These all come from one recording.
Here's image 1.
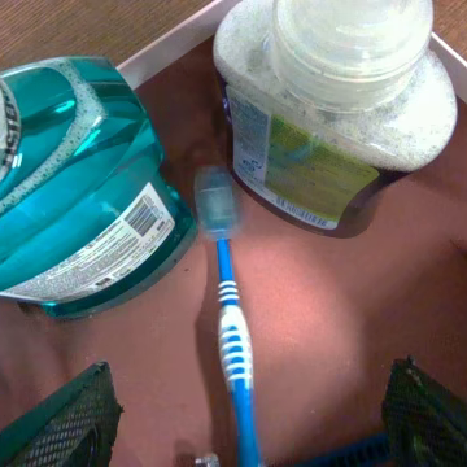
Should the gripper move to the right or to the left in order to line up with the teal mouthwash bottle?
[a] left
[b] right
a
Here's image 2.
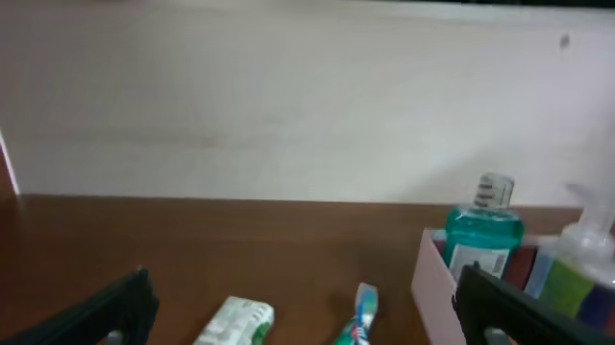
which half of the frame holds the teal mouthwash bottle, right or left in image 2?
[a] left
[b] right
b
